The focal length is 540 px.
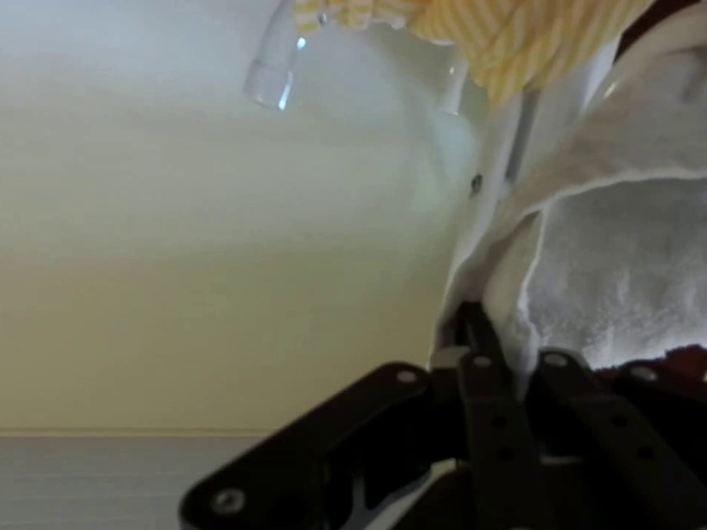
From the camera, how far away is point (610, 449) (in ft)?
0.282

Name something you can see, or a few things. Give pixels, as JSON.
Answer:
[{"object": "white towel", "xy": [619, 287]}]

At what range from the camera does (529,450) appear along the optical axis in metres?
0.087

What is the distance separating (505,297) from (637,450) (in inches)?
2.60

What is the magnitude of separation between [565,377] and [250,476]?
0.069m

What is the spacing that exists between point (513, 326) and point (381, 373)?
0.042 metres

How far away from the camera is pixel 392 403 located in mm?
108

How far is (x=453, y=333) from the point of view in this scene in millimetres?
162

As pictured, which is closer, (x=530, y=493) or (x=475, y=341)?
(x=530, y=493)

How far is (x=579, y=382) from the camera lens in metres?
0.113

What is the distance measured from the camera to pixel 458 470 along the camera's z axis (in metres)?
0.093

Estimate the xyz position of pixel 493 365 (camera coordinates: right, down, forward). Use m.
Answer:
(0.032, 0.023, 0.122)

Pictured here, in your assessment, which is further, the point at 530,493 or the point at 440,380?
the point at 440,380

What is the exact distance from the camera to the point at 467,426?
9.4 cm

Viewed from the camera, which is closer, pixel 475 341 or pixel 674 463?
pixel 674 463

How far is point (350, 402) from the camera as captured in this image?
0.109 metres

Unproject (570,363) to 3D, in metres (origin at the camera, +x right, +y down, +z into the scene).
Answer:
(0.050, 0.023, 0.121)
